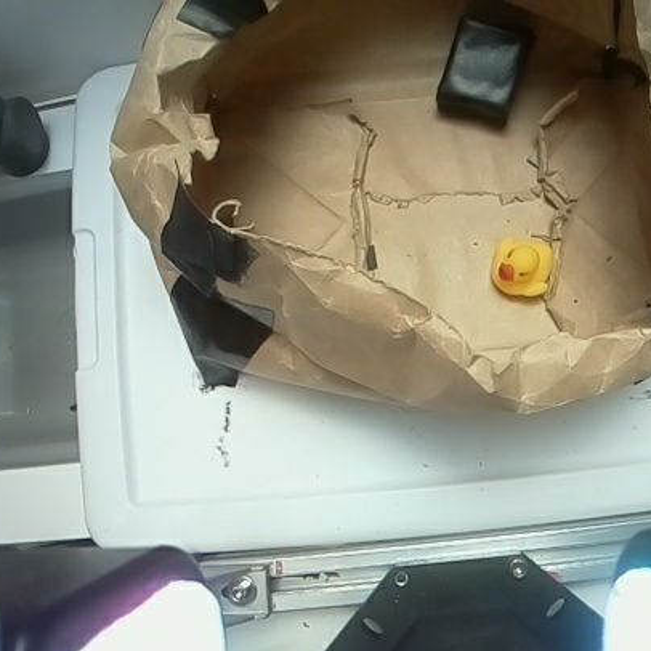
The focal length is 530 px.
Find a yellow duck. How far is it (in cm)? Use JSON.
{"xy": [523, 265], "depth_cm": 27.9}
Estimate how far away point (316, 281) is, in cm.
19.0
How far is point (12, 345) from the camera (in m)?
0.330
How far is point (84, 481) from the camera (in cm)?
29.5
